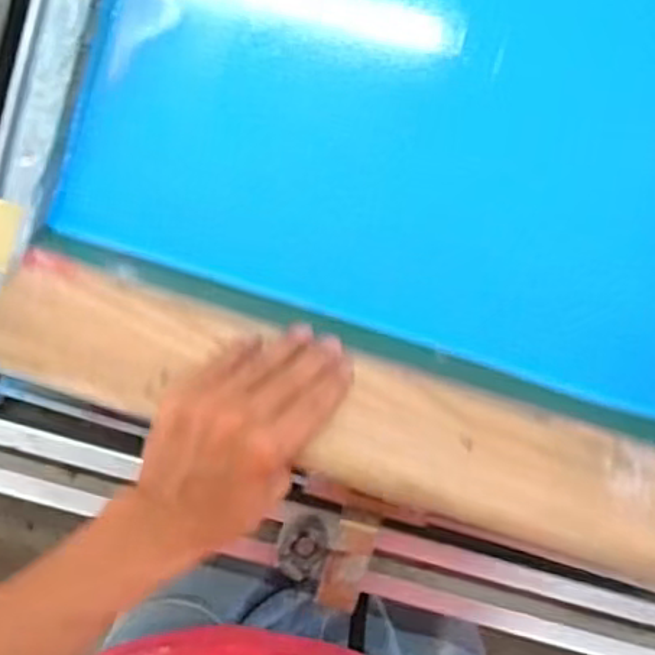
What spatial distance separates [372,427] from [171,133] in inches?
10.04

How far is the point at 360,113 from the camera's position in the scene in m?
0.60

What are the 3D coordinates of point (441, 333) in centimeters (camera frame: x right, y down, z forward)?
(8.6, 0.4, 63.6)

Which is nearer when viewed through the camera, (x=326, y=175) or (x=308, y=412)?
(x=308, y=412)

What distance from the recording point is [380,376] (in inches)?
21.55

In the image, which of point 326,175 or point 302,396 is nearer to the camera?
point 302,396

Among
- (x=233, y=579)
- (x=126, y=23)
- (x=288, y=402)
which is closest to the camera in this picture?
(x=288, y=402)

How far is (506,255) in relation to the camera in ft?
2.01

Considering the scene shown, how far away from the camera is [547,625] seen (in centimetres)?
62.7

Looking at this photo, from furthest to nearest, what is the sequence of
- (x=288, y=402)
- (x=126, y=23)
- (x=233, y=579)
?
(x=233, y=579) → (x=126, y=23) → (x=288, y=402)

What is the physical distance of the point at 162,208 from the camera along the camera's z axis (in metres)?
0.61

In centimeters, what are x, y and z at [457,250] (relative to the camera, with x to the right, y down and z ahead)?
(9.6, -5.6, 62.3)

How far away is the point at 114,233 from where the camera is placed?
0.61 meters

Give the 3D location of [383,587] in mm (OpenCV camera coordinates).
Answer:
(42, 194, 631)

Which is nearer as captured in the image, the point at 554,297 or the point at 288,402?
the point at 288,402

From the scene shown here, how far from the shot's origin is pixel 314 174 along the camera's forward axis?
0.62 meters

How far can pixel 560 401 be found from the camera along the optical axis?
1.830ft

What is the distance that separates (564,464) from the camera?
1.715 ft

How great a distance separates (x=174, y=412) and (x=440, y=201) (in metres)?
0.26

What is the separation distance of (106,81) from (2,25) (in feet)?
0.27

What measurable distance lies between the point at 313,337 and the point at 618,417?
0.682ft

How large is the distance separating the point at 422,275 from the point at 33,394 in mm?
294

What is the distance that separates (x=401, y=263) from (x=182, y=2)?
239 mm
